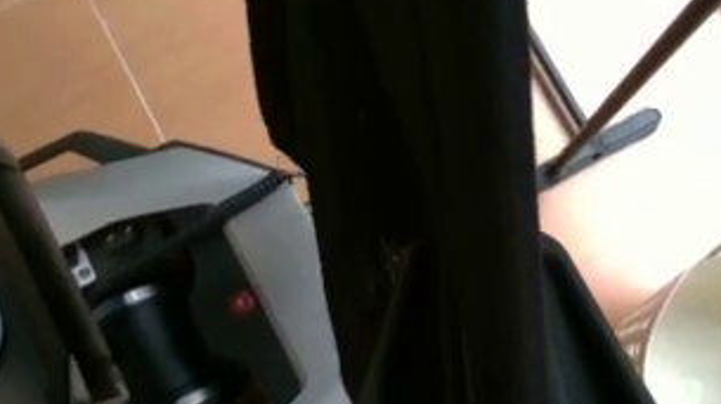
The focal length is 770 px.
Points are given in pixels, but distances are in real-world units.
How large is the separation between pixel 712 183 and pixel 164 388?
2.989ft

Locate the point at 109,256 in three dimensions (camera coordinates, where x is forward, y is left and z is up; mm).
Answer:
(980, 309, -70)

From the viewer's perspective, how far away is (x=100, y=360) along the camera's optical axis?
17.31 inches

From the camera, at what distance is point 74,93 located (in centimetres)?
124.5

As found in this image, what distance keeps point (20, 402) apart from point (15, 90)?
102.2 cm

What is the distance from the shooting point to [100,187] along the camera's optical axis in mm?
973

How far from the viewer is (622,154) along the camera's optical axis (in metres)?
1.242

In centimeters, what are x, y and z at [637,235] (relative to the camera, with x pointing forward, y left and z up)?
(122.2, -45.8, -5.5)

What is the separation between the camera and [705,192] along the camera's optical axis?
1.224 meters

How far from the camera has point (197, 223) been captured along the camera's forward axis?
37.71 inches

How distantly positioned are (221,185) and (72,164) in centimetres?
20.9

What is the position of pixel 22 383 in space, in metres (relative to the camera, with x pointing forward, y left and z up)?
(0.337, 0.146, -0.080)

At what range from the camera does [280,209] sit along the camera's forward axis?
977 mm

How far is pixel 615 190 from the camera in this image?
1235mm

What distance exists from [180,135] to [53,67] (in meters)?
0.224

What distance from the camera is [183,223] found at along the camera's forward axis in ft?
3.166

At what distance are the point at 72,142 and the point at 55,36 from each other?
12.80 inches
